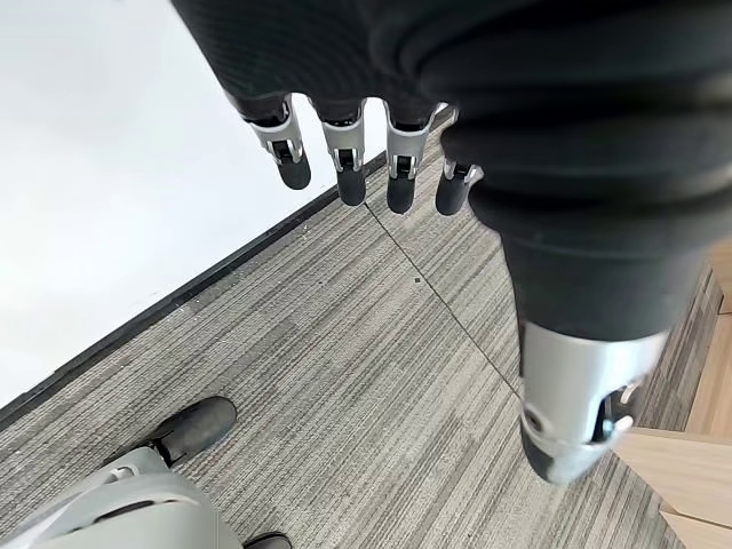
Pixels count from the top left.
How far away does pixel [284, 407] sit from the point where this was shot? [cm] Return JSON.
Answer: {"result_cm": 58.9}
Report the depth value at pixel [402, 278]. [cm] Return JSON.
Answer: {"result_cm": 74.3}
how far behind pixel [271, 151], depth-wise, is pixel [281, 247]? [cm] Return JSON.
Answer: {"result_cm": 50.1}
What distance separates pixel [325, 236] from the camera? [cm] Return JSON.
Answer: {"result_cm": 69.1}
Answer this for the image: pixel [483, 501] closer to the camera than pixel [526, 432]? Return JSON.
Answer: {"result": false}
